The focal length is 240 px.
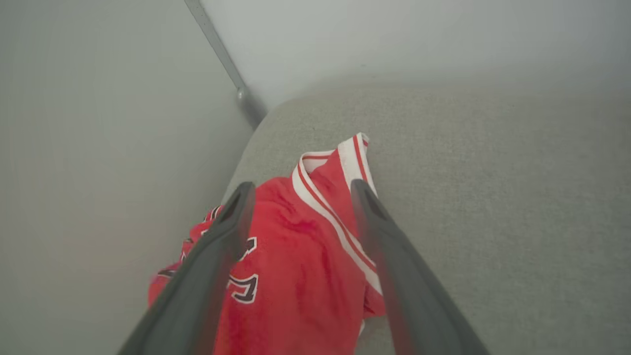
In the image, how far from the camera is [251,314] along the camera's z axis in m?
0.159

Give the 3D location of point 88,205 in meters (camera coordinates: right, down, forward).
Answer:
(-0.285, 0.044, 0.297)

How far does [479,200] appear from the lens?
0.207m

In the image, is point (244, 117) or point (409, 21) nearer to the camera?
point (409, 21)

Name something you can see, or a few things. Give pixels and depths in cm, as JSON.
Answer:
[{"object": "thin metal strip", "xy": [217, 44], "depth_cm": 45.5}]

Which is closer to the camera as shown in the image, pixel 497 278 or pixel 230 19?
pixel 497 278

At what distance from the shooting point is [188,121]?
1.393 feet

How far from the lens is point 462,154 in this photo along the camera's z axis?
236mm

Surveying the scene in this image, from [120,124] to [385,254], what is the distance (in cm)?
38.7

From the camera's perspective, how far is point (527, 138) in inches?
9.11

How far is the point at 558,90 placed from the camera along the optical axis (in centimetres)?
36.8

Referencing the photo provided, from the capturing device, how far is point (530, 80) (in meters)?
0.371

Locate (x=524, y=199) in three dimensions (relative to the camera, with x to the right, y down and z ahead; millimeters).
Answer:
(180, 25, 199)

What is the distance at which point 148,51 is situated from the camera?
0.342 meters

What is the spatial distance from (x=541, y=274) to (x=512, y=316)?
3.9 cm

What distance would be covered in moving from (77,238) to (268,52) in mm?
436

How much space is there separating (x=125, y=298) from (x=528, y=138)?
55.3cm

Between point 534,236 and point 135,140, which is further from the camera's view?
point 135,140
